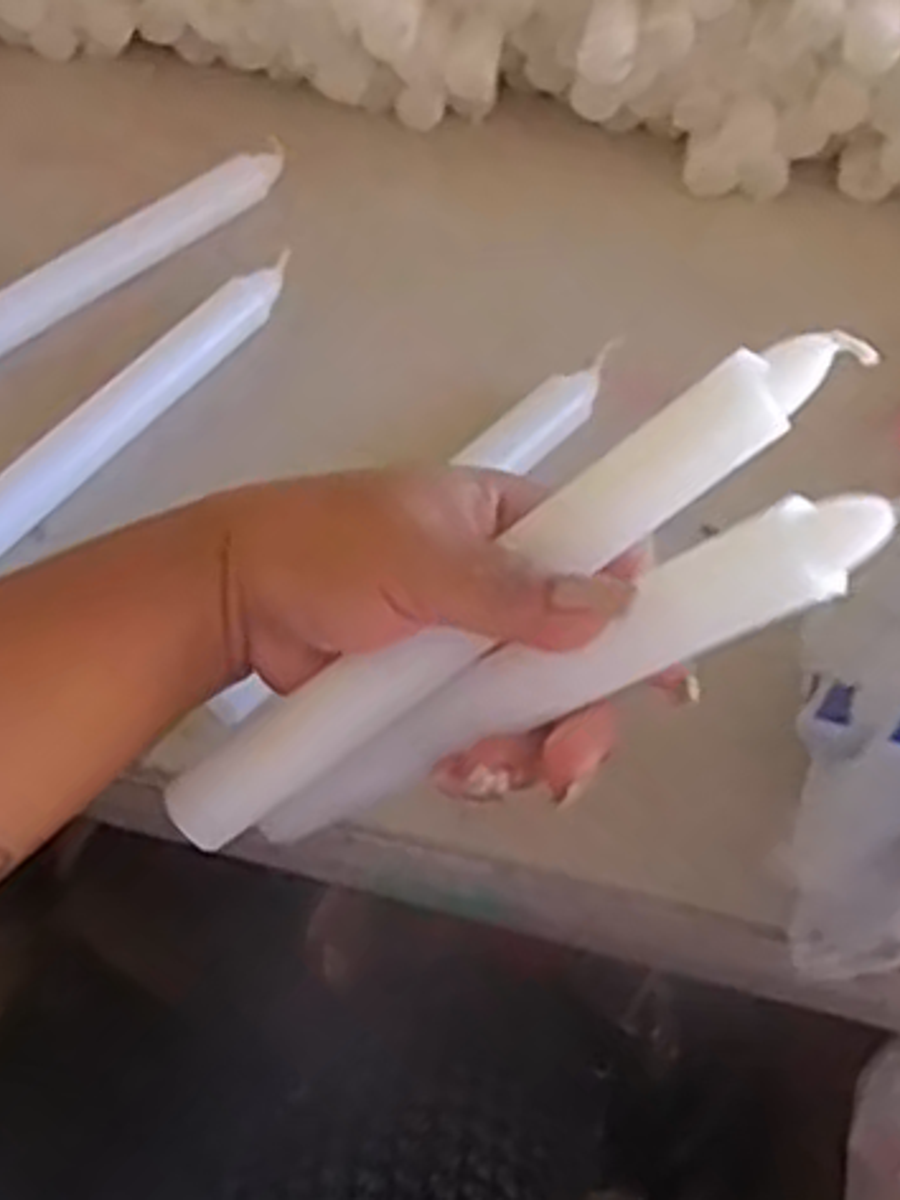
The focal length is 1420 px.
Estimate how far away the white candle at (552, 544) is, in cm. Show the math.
Endpoints: (175, 826), (844, 333)
Physical size ≈ 21.3 cm
Size in the image = √((844 − 175)² + (826 − 333)²) = 831 px
Depth = focal length × physical size ÷ size in the image = 1420 × 21.3 ÷ 831 = 36.4 cm
